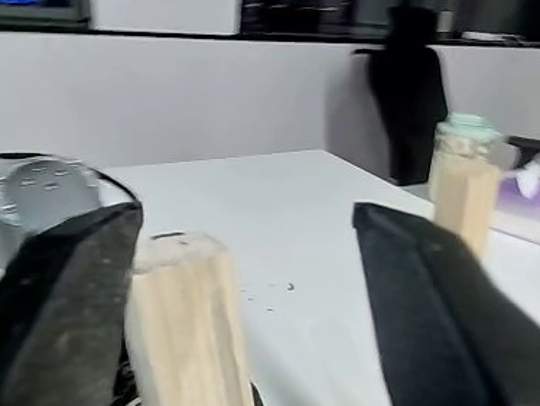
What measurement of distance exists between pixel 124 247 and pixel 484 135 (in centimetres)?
70.0

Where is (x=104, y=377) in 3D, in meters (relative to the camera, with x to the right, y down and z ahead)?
(-0.029, 0.031, 0.078)

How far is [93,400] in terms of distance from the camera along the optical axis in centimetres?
7.4

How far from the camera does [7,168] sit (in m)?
0.231

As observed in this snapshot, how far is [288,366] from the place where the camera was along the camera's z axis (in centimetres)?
39.4

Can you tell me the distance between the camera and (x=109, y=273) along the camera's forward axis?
0.266 ft

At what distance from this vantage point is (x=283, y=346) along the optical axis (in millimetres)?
417

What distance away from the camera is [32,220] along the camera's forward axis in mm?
218

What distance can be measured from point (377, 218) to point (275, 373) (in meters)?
0.330

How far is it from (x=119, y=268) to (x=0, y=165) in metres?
0.189

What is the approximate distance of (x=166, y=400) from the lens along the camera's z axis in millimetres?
153

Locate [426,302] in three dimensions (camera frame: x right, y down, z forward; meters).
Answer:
(0.023, 0.015, 0.065)

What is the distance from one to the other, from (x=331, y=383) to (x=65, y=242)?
0.350m

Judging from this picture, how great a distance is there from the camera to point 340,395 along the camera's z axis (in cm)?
36.9

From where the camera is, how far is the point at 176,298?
151 mm

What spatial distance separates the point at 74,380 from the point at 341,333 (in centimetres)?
39.9

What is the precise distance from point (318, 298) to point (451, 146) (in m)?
0.377

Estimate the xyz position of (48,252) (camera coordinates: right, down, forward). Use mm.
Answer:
(-36, 8, 71)
